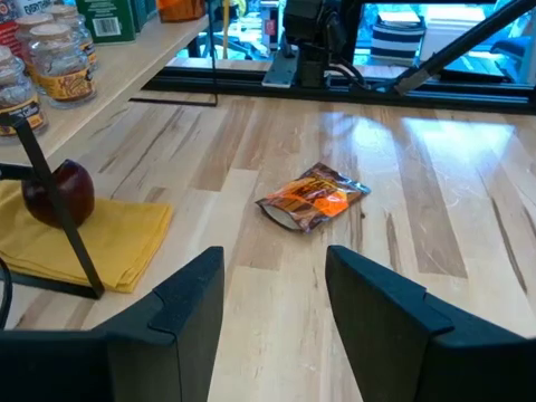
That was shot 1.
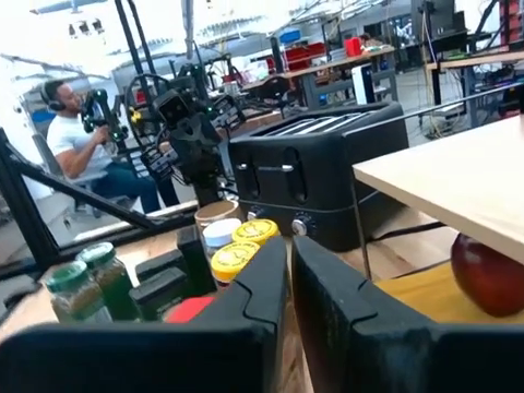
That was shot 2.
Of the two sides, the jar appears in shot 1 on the left.
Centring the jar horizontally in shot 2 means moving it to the right.
